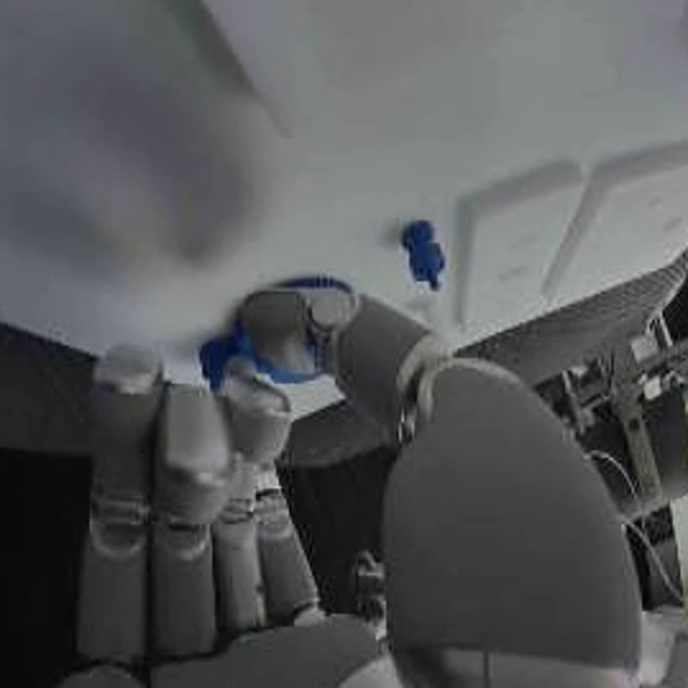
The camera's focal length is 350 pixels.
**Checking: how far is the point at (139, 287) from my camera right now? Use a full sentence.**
The camera sees the point at (139, 287) at a depth of 11.1 cm.

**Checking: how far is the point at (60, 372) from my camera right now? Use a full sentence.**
The camera sees the point at (60, 372) at a depth of 13.4 cm.

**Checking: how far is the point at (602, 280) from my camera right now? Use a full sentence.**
The camera sees the point at (602, 280) at a depth of 22.7 cm.

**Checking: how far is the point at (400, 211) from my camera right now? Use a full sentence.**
The camera sees the point at (400, 211) at a depth of 12.4 cm.

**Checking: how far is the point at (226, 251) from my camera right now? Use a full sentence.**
The camera sees the point at (226, 251) at a depth of 11.4 cm.

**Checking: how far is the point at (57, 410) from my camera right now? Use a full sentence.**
The camera sees the point at (57, 410) at a depth of 16.1 cm.

